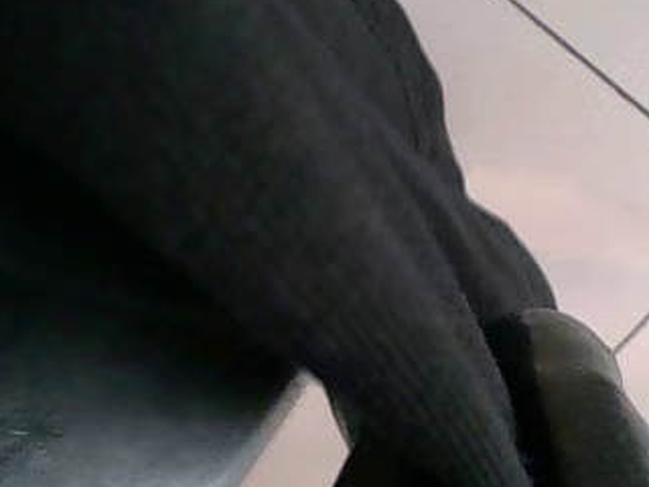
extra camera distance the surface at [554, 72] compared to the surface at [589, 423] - 47.9 centimetres
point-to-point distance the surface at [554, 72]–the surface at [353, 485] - 51.5 centimetres
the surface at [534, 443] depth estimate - 6.5 centimetres
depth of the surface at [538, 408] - 6.9 centimetres
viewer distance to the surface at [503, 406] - 6.7 centimetres
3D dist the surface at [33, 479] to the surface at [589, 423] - 6.0 centimetres
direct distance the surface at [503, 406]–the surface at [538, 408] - 0.4 centimetres
